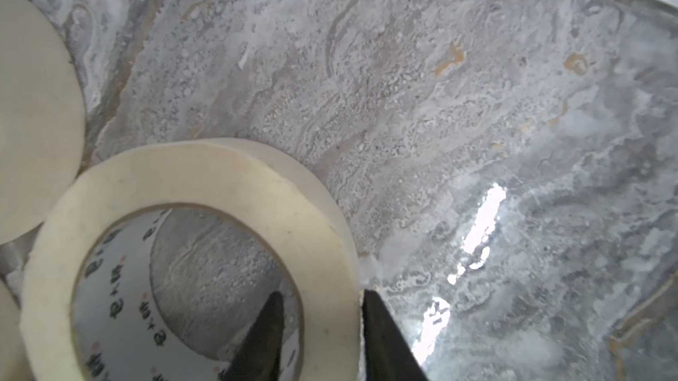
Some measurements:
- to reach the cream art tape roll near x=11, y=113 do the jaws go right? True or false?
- False.
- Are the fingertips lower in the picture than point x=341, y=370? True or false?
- False.
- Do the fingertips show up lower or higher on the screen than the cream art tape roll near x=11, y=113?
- Lower.
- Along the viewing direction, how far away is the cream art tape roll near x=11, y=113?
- 10.3 cm.
